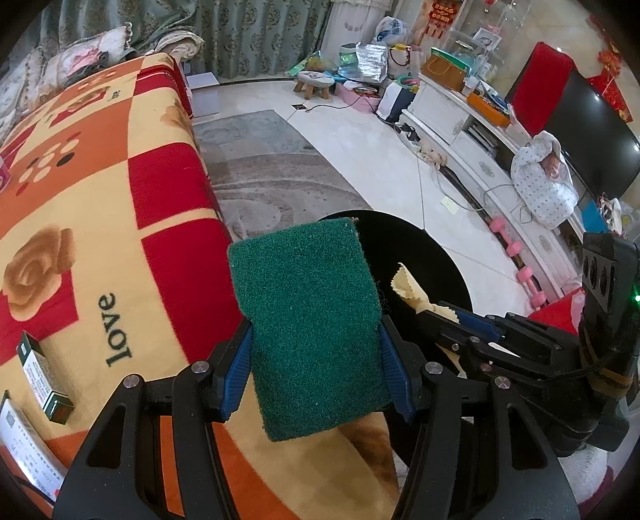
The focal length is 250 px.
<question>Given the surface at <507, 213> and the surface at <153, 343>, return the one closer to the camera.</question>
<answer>The surface at <153, 343>.</answer>
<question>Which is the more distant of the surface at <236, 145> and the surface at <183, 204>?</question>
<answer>The surface at <236, 145>.</answer>
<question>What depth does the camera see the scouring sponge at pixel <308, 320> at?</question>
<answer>10.8 cm.</answer>
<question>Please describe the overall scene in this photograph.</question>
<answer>A robotic gripper holds a green scouring pad above a dark round bin in a lived-in bedroom, with another black robotic device at the right. A bed with a colourful patterned cover occupies the left side, while a white cabinet with a television and assorted items stands at the right. A grey rug lies on the pale tiled floor, and patterned curtains hang in the background.</answer>
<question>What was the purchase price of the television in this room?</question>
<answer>The photo cannot show that.</answer>
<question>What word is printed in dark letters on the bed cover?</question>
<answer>The word "love" is printed on the bed cover.</answer>
